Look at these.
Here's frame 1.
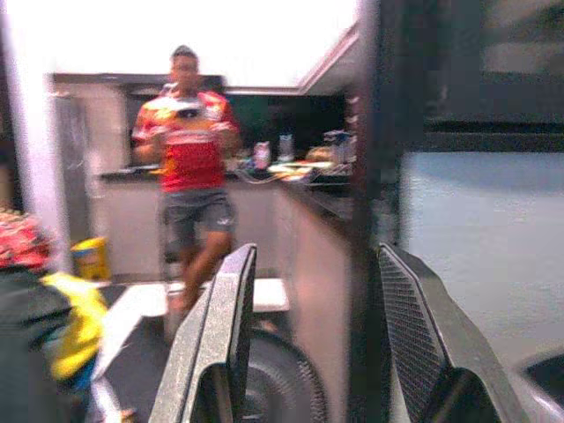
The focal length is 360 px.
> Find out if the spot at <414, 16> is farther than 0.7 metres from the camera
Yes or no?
no
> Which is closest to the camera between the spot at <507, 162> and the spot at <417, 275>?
spot at <417, 275>
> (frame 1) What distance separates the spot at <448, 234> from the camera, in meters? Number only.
0.458
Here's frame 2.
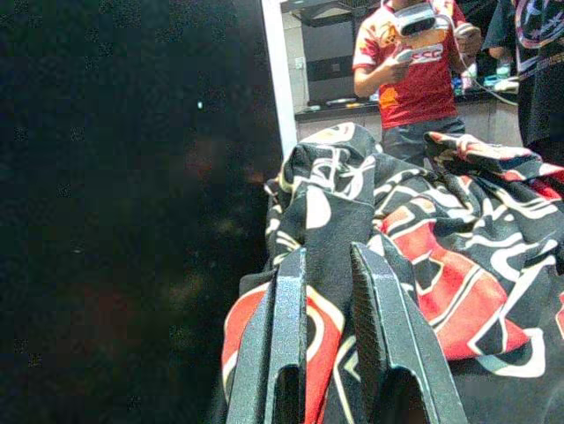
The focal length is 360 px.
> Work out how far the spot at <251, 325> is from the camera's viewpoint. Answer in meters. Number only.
0.079
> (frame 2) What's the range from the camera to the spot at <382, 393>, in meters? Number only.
0.073
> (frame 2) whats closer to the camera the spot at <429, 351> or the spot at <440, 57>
spot at <429, 351>
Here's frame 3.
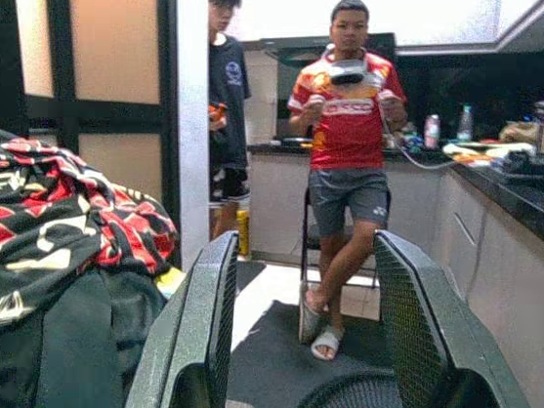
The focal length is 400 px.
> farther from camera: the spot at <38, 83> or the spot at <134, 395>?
spot at <38, 83>
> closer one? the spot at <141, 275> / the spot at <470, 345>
spot at <470, 345>
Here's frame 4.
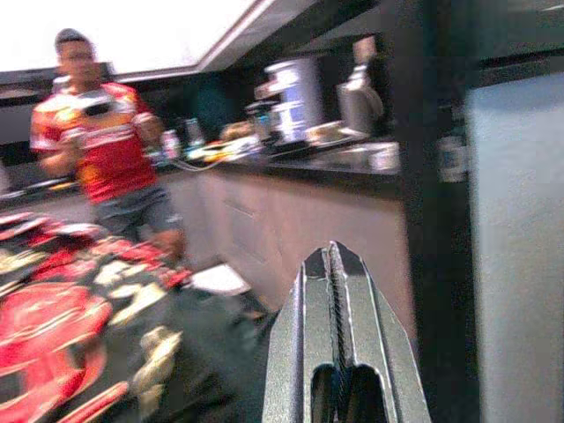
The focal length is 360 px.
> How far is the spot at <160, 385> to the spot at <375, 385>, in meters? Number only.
0.141
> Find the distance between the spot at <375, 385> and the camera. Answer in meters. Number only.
0.066
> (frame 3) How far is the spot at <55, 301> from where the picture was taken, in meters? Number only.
0.296
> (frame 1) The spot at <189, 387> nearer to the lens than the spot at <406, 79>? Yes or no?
yes
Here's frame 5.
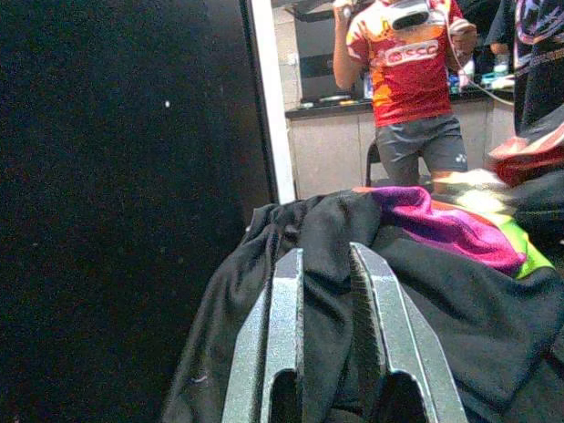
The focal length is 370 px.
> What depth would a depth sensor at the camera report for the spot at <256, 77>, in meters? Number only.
1.084
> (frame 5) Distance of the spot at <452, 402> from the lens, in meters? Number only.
0.064
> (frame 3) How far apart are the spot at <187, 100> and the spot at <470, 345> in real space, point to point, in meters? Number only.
1.399
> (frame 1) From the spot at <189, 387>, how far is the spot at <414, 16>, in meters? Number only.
0.479
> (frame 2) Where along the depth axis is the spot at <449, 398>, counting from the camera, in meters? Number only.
0.064
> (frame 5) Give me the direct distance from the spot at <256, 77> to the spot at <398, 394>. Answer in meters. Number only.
1.106
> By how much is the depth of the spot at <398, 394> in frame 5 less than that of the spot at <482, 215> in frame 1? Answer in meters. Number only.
0.393
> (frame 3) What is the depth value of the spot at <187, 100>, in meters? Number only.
1.373
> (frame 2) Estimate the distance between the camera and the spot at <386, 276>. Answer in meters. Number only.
0.092
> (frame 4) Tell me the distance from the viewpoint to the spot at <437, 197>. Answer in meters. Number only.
0.571
